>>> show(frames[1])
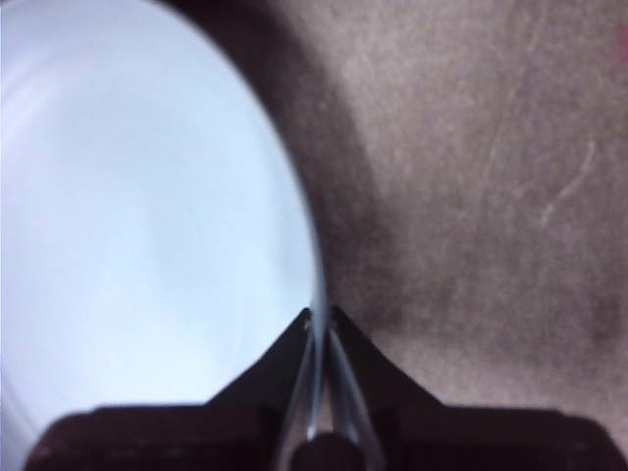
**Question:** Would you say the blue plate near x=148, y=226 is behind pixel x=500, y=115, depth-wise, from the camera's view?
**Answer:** Yep.

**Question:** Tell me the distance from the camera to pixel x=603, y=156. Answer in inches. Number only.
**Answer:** 5

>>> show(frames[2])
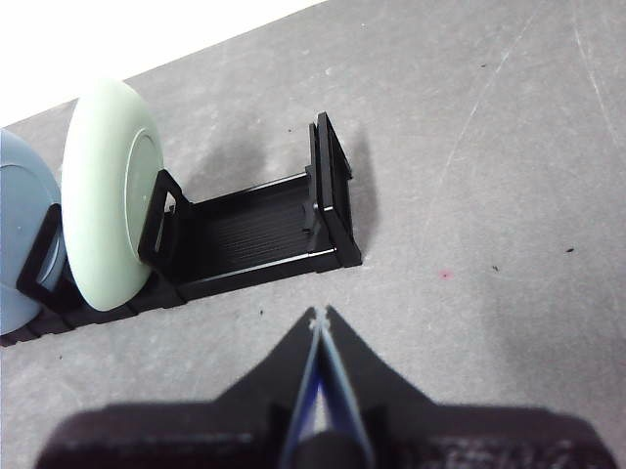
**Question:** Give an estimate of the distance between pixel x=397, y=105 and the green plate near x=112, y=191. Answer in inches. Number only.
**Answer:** 12

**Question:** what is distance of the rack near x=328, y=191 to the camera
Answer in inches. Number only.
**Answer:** 13

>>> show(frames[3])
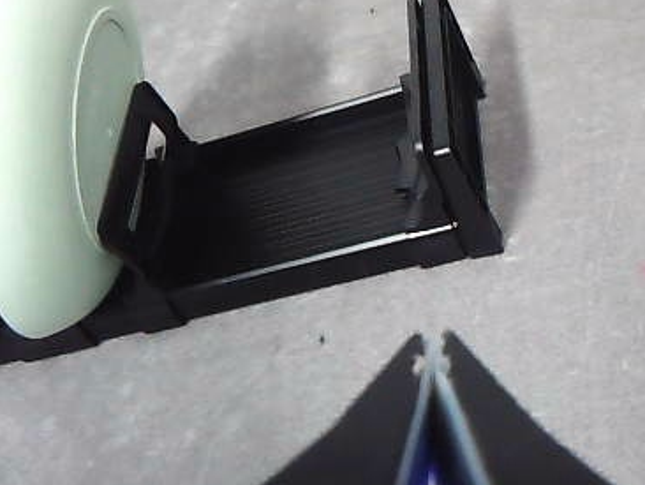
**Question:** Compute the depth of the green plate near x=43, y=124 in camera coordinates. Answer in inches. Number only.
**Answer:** 13

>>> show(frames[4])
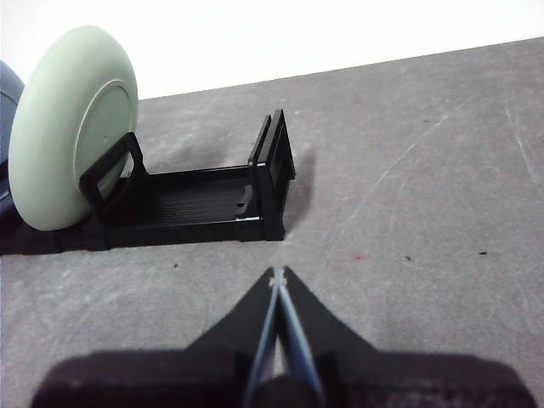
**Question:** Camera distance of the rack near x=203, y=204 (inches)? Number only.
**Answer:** 16

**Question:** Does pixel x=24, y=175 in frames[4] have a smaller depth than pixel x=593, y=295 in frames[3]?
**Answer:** Yep.

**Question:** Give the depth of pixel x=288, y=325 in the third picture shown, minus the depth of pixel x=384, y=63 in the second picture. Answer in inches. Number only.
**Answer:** -5

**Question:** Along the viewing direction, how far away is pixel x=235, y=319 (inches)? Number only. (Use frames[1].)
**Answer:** 6

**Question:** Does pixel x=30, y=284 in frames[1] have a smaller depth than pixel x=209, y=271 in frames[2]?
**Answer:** Yep.

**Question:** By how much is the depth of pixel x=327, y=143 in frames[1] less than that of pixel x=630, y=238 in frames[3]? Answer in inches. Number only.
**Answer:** 8

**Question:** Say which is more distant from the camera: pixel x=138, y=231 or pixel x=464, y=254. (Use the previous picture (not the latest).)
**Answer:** pixel x=138, y=231

